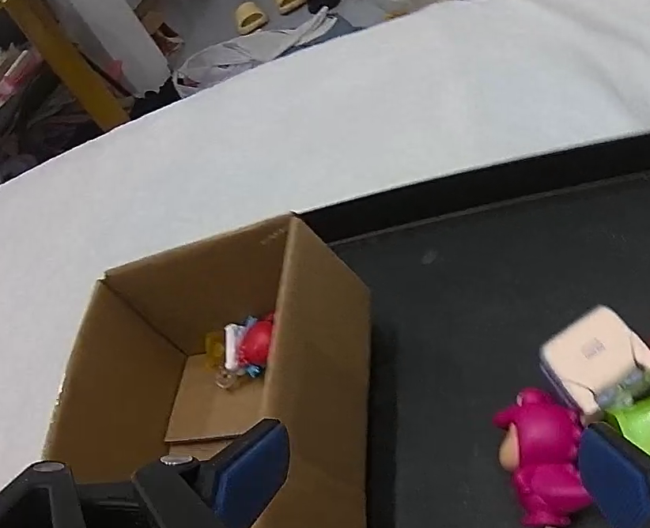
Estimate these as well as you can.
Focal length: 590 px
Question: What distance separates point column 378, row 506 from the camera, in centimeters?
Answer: 28.4 cm.

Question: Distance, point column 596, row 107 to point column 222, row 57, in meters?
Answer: 1.367 m.

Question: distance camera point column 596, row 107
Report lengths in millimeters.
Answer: 390 mm.

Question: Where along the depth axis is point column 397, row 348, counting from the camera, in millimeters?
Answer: 338 mm.

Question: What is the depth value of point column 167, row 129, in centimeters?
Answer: 67.4 cm.

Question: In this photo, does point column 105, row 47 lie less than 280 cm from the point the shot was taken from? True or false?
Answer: True.

